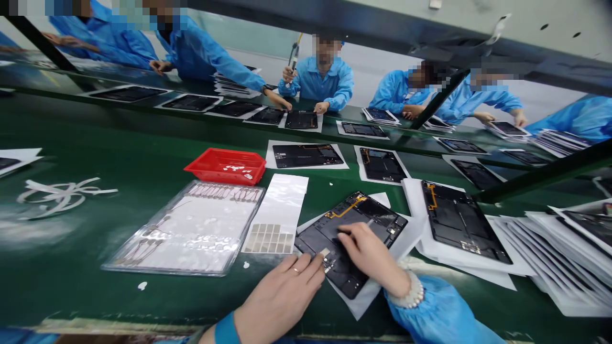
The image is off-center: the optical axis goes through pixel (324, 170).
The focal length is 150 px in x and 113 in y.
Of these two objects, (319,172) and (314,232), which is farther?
(319,172)

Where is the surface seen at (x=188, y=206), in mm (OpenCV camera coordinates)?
(-281, 99, 308)

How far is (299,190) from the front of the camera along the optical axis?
386 millimetres

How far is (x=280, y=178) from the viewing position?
398 mm

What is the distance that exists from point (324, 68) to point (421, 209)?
3.884ft

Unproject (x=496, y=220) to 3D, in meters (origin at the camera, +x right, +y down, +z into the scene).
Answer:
(0.459, 0.175, 0.390)

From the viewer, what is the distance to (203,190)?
0.344 m

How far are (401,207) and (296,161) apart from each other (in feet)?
1.269

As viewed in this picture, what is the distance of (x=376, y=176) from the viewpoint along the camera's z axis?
0.524 m

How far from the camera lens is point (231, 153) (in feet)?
1.293

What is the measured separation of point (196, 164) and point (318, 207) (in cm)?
31.5

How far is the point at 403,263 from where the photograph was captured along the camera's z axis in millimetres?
305

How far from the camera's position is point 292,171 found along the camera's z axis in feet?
1.524

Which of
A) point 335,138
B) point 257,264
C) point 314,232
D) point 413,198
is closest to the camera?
point 257,264

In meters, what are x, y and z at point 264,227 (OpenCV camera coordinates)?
(-0.119, 0.154, 0.303)

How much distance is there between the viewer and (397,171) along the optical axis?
0.567 m

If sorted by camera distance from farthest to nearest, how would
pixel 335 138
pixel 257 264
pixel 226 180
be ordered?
pixel 335 138
pixel 226 180
pixel 257 264

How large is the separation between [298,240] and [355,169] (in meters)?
0.347

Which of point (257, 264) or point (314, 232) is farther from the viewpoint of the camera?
point (314, 232)

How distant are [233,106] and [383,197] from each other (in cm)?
91.2

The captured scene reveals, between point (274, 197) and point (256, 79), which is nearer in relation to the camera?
point (274, 197)

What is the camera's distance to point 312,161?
1.722 feet

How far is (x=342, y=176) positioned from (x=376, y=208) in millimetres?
166
